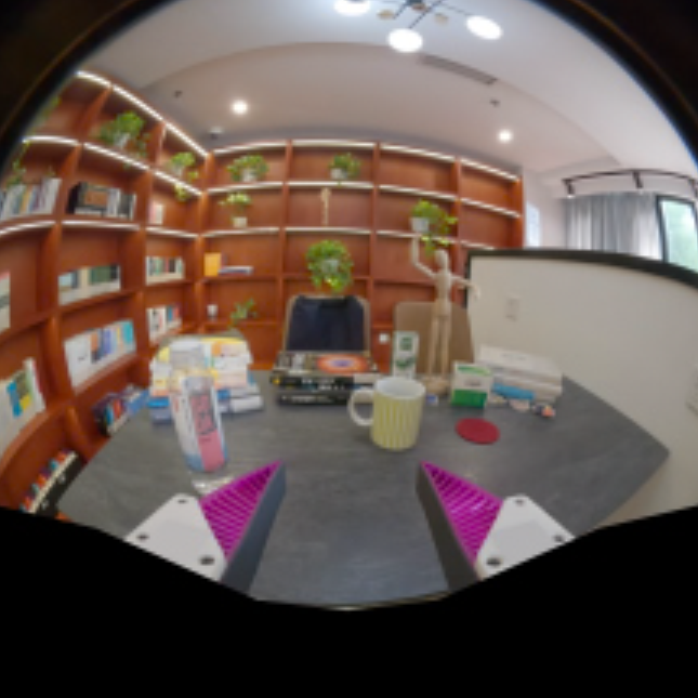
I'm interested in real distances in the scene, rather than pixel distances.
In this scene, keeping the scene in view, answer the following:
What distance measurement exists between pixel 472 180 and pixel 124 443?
3.261 m

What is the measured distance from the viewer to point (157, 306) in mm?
2071

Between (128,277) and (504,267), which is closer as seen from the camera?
(504,267)

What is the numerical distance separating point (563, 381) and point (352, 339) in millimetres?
854

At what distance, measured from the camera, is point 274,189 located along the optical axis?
7.664 feet

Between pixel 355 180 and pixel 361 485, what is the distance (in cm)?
264.7

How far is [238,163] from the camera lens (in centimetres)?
207.5

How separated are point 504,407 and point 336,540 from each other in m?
0.491

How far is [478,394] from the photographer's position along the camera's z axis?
0.560 m

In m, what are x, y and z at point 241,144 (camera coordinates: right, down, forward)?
(-1.023, -1.961, 2.026)

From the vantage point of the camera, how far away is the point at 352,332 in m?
1.210

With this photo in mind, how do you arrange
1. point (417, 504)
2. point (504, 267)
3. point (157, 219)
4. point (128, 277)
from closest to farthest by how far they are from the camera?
1. point (417, 504)
2. point (504, 267)
3. point (128, 277)
4. point (157, 219)

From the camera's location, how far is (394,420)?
411mm

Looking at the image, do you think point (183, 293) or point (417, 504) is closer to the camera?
point (417, 504)

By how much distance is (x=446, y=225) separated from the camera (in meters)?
2.320

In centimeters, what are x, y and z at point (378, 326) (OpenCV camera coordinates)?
(27.5, -21.5, 266.4)

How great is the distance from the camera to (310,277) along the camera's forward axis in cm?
254.6

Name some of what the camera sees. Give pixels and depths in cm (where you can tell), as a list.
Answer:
- white wall (618, 332)
- grey table (342, 511): 29.7 cm
- laptop (326, 329): 122.7 cm
- clear plastic bottle (199, 420)
- pale yellow mug (391, 410): 40.9 cm
